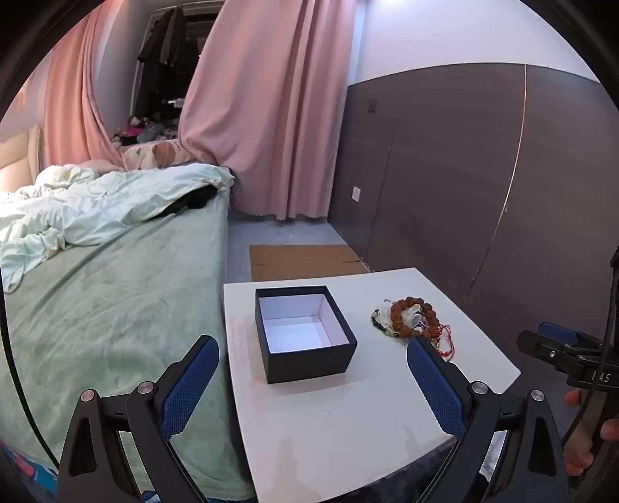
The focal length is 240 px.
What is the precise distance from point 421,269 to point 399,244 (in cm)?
19.6

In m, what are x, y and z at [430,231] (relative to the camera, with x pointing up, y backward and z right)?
(0.155, -0.902, 0.499)

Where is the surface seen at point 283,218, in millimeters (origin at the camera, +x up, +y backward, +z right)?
(381, -1763, -206)

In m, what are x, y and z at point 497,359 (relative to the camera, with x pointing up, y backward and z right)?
(-0.159, -0.299, 0.327)

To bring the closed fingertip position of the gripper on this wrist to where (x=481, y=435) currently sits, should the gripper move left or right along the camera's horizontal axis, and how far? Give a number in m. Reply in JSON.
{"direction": "right", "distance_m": 0.047}

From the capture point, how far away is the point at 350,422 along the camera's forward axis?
0.728 feet

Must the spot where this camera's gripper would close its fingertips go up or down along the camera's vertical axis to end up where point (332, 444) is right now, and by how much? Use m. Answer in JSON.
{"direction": "down", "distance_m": 0.147}

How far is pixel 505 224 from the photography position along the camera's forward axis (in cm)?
55.5

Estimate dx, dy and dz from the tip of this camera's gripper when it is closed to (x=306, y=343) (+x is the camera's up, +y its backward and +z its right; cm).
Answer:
(-6.8, -18.8, -0.6)

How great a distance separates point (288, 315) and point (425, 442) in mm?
260

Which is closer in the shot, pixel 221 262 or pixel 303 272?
pixel 221 262

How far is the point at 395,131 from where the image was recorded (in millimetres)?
1031

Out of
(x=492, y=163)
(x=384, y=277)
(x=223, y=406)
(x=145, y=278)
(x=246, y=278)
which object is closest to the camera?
(x=223, y=406)

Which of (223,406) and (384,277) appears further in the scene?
(384,277)

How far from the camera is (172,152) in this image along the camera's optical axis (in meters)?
1.360

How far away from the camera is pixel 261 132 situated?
4.504 ft

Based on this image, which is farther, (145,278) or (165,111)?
(165,111)

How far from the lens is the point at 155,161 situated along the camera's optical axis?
1.337 meters

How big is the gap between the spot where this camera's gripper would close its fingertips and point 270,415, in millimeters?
158

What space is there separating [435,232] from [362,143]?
2.758ft

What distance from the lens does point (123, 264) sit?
0.400 metres

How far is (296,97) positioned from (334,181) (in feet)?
2.403

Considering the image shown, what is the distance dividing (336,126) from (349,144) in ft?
0.623

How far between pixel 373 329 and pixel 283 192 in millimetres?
1481

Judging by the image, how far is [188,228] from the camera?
590mm

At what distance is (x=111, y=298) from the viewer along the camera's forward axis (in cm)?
30.7

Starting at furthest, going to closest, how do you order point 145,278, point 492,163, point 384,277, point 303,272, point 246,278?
point 303,272, point 246,278, point 492,163, point 384,277, point 145,278
